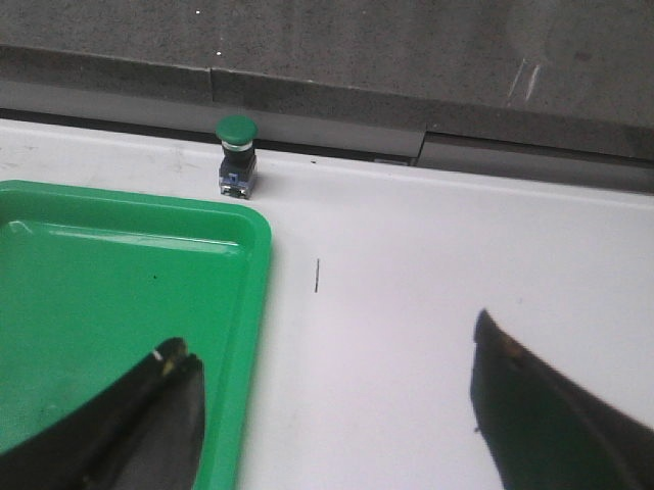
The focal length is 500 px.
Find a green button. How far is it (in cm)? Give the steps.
Pixel: (235, 130)
Edge pixels: (216, 130), (257, 130)
Span in the image = 257 - 216 = 41 px
Actual span: about 3.7 cm
Distance = focal length * actual span / span in the image = 500 * 3.7 / 41 = 45.1 cm
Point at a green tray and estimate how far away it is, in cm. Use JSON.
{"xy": [109, 273], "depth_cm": 43.2}
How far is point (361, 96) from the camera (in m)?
0.505
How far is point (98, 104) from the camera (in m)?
0.540
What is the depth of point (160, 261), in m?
0.446
